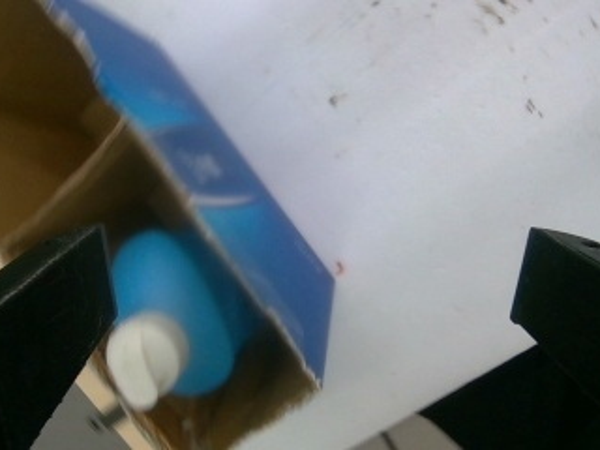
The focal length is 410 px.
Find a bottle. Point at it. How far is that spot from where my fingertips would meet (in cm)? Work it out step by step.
Where the fingertips would meet: pixel (306, 252), depth ≈ 11.4 cm
Bottle: pixel (188, 317), depth ≈ 18.3 cm
Forward = object depth - fingertip depth = 18.3 - 11.4 = 6.9 cm
Right of the fingertips ≈ -4.7 cm
Down from the fingertips ≈ 3.4 cm
Straight-line distance = √(forward² + right² + down²) = √(6.9² + (-4.7)² + 3.4²) = 9.0 cm
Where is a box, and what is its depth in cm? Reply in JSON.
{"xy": [49, 134], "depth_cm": 30.4}
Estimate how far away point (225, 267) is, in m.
0.210
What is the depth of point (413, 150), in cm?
31.7
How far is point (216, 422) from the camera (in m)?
0.224
